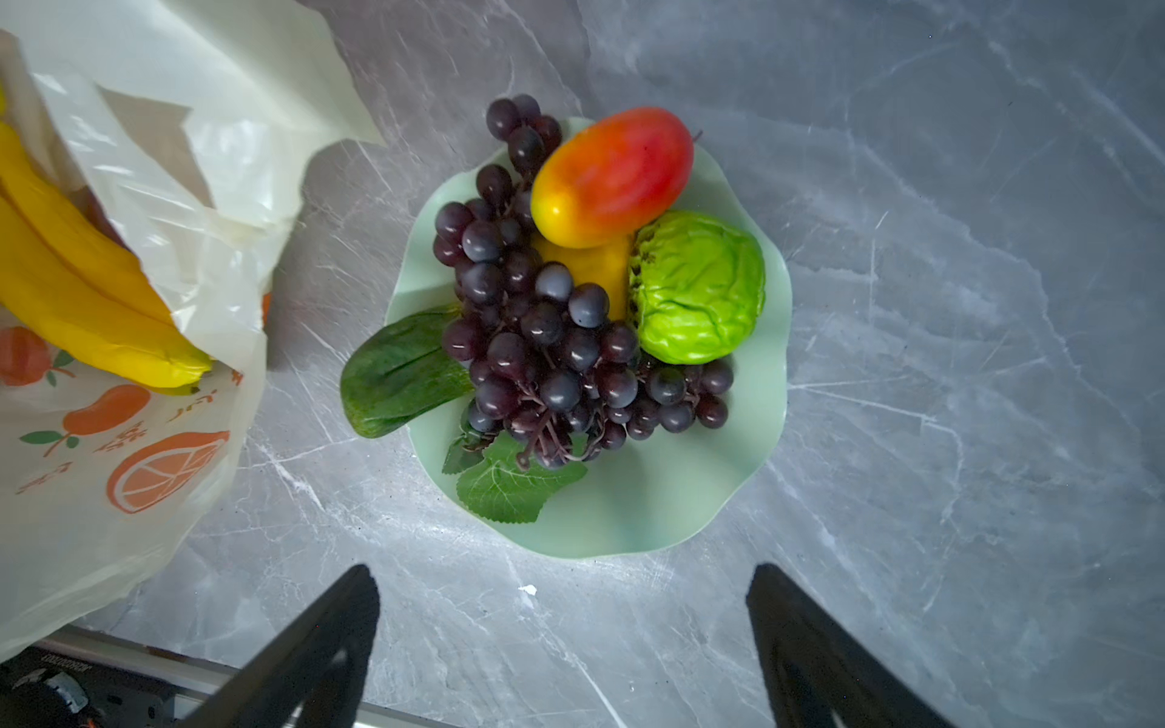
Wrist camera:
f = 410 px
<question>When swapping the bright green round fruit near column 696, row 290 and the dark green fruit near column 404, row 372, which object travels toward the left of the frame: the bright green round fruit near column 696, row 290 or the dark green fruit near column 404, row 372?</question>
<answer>the bright green round fruit</answer>
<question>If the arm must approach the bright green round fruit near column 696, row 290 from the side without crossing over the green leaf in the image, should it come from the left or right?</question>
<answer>right</answer>
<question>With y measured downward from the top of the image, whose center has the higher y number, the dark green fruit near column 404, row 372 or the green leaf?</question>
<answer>the green leaf</answer>
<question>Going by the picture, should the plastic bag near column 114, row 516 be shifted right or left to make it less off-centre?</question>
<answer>right</answer>
